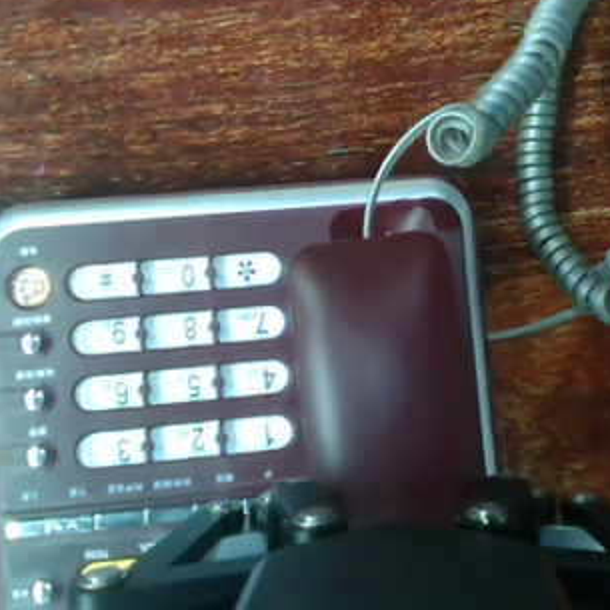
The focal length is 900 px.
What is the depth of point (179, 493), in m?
0.294
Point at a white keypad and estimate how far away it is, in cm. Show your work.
Location: (113, 449)
Endpoints: (76, 452), (144, 446)
Apparent size = √((144 − 76)² + (452 − 446)²) = 68 px
Physical size ≈ 2.2 cm
Depth = focal length × physical size / apparent size = 900 × 2.2 / 68 = 29.1 cm
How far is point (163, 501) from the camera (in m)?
0.294
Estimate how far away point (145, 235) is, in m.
0.300
